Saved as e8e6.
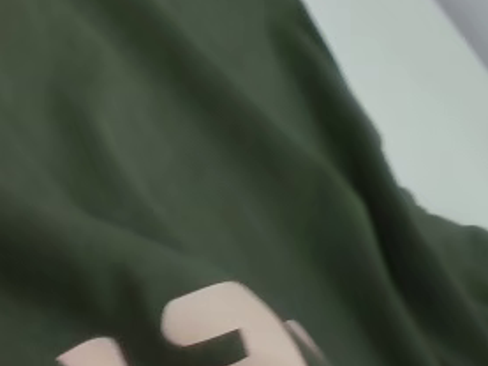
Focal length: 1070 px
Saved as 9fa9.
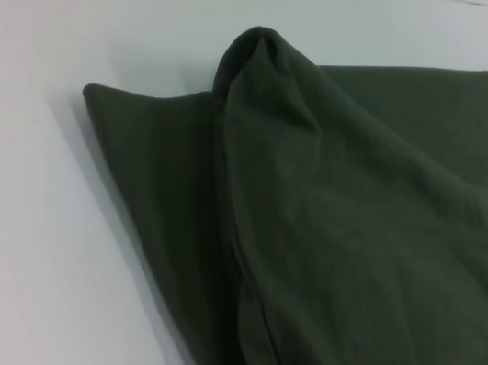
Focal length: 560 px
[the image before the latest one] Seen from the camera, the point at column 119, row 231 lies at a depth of 25.9cm.
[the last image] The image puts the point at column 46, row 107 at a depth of 24.2cm.
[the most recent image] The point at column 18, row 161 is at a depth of 22.1cm.
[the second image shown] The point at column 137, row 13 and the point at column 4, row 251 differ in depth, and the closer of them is the point at column 4, row 251.
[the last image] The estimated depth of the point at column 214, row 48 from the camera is 31.6cm.
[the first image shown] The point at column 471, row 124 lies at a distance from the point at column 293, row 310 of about 38.1cm.
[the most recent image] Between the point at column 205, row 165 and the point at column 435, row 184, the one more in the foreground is the point at column 205, row 165.
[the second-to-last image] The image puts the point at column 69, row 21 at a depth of 34.7cm.
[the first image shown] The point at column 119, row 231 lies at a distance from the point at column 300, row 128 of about 18.4cm.
